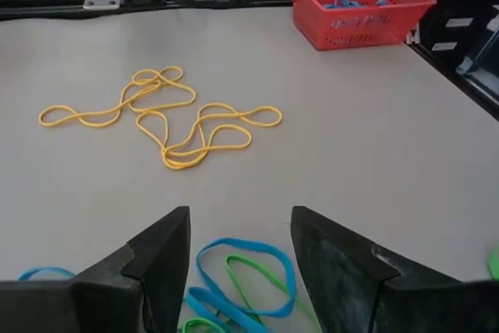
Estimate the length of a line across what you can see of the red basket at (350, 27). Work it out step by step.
Actual size ≈ 15.4 cm
Opposite edges: (295, 24), (415, 24)
Size in the image = 415 − 295 = 120 px
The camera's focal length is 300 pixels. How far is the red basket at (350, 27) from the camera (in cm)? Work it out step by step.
Distance = focal length × actual size / size in the image = 300 × 15.4 / 120 = 38.5 cm
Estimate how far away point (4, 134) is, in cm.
27.8
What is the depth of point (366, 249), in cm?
7.1
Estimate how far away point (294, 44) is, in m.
0.405
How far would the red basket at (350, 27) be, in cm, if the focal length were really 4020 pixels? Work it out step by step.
Distance = focal length × actual size / size in the image = 4020 × 15.4 / 120 = 515.9 cm
